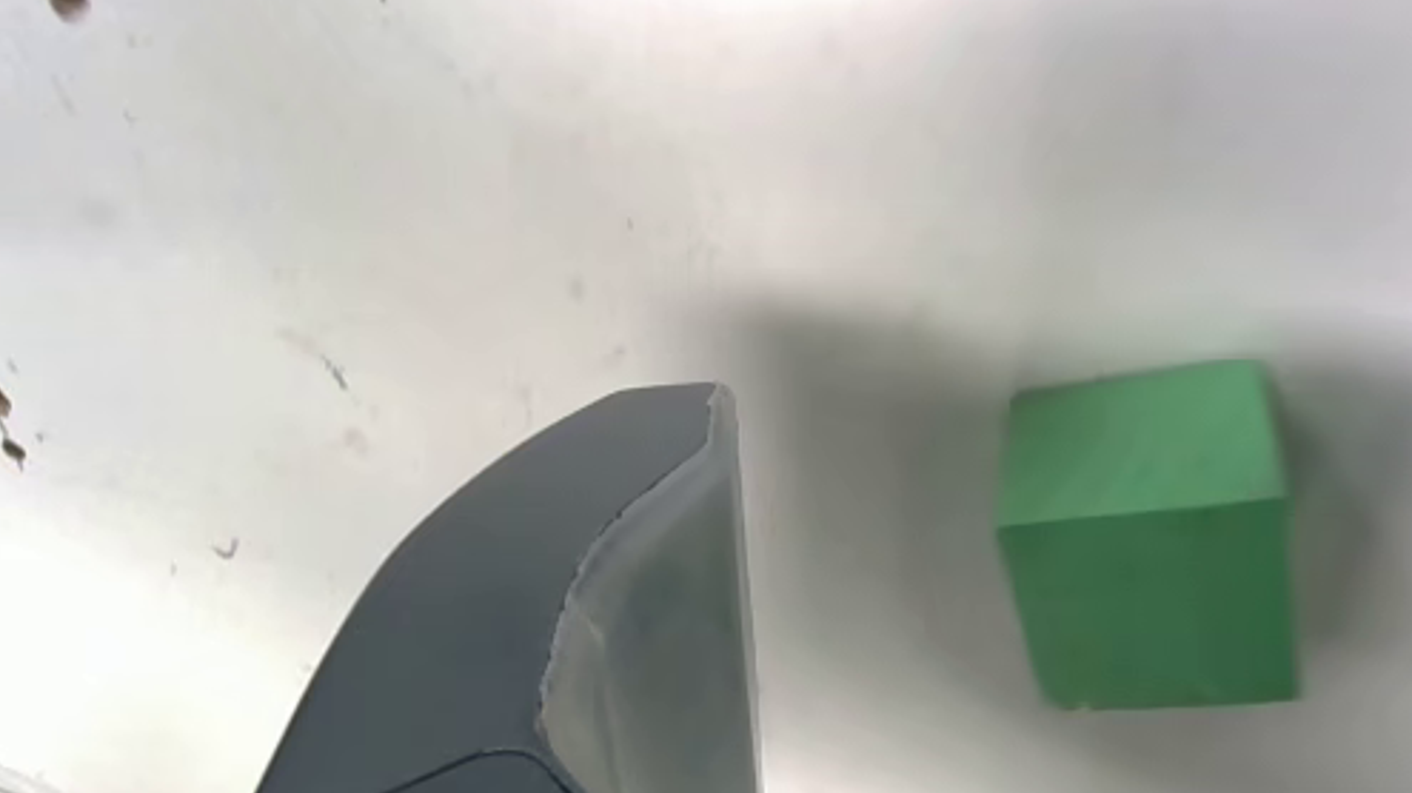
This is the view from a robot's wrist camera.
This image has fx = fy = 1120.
> open gripper how much for the green cube at (1150,534)? Write numbers in words.
Four centimetres.
